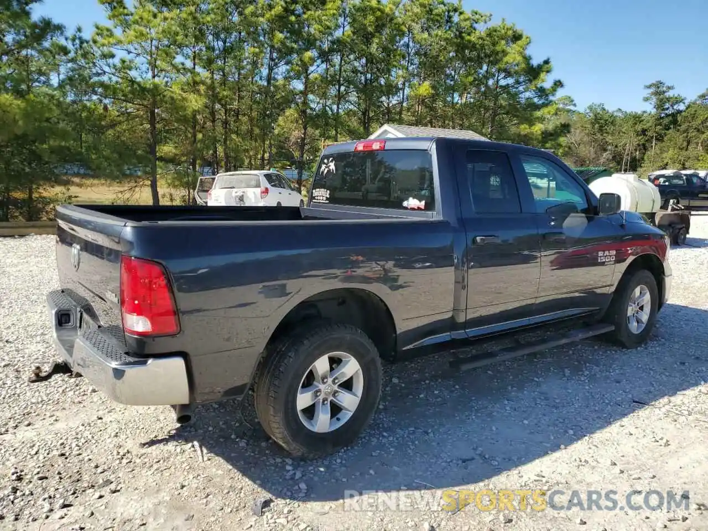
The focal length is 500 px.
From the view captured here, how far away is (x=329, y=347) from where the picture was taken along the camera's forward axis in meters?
2.91

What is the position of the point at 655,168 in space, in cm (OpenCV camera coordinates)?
(3409, -1093, 5666)

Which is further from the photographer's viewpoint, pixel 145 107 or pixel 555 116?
pixel 555 116

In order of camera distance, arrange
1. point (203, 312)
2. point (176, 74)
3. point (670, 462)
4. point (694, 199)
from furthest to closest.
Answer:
point (694, 199), point (176, 74), point (670, 462), point (203, 312)

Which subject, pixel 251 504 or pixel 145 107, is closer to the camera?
pixel 251 504

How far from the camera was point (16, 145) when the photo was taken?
12.2 m

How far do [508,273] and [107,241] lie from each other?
2.68 meters

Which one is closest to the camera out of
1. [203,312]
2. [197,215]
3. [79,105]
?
[203,312]

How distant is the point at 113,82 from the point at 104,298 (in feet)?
46.7

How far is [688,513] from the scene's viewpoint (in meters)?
2.62

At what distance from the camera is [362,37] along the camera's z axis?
21891mm

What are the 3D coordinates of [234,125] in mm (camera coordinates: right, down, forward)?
(-4928, -5747, 20594)

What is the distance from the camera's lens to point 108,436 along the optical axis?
3197 millimetres

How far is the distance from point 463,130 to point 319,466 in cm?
2180

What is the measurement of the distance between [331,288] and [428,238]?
0.81 meters

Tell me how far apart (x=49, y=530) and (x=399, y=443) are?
1.94m

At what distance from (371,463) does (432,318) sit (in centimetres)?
101

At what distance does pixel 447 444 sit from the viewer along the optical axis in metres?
3.23

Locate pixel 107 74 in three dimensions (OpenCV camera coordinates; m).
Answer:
(-7.19, -5.58, 14.61)

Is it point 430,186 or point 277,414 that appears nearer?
point 277,414

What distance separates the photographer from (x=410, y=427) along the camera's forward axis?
3.45 meters

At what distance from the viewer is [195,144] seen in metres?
17.8

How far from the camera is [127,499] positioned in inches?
103
